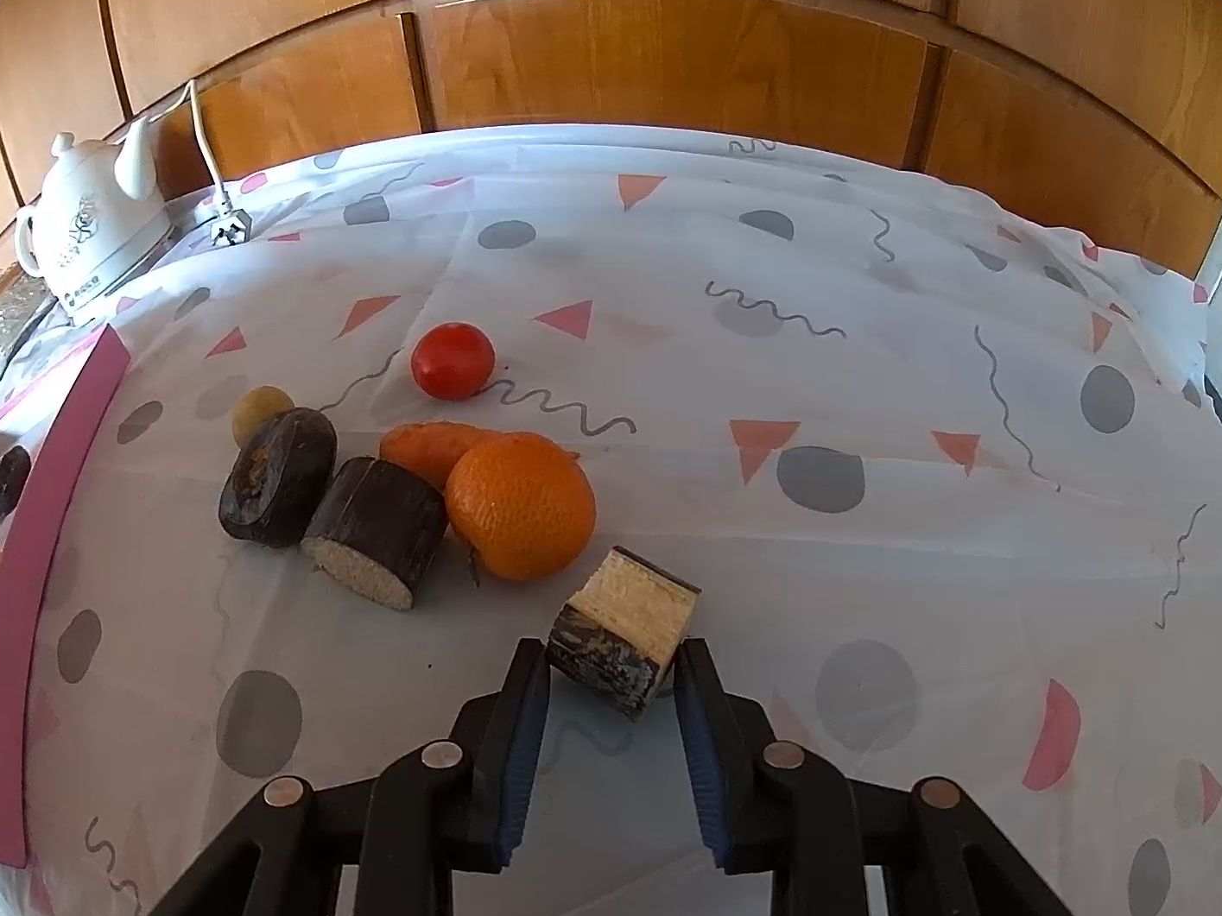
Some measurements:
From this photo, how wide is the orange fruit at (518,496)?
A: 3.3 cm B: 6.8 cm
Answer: A: 3.3 cm
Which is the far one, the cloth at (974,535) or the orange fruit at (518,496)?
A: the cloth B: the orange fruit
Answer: A: the cloth
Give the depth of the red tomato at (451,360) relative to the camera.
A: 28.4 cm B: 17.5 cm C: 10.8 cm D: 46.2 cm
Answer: B: 17.5 cm
